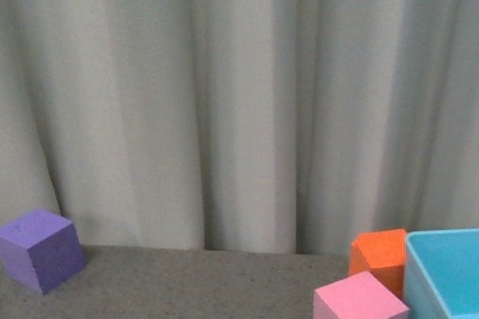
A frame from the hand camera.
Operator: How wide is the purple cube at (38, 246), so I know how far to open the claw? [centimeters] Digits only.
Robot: 8.4
